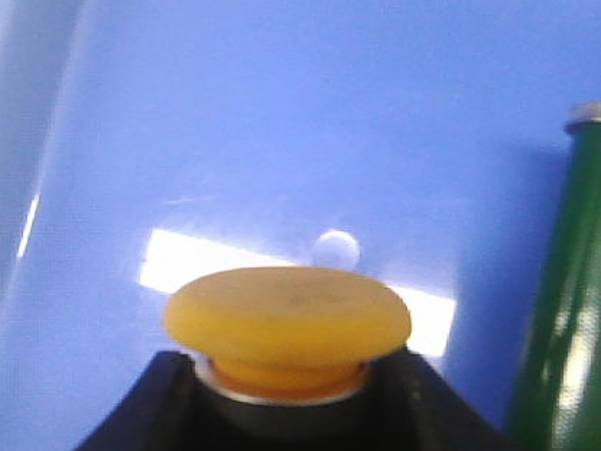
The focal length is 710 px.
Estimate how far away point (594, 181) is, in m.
0.172
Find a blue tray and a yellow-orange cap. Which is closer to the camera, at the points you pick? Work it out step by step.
Blue tray: pixel (181, 100), depth ≈ 24.2 cm
Yellow-orange cap: pixel (291, 334), depth ≈ 10.3 cm
Depths: 10.3 < 24.2
Closer: yellow-orange cap
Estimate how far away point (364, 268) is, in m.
0.232
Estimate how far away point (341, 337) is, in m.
0.105
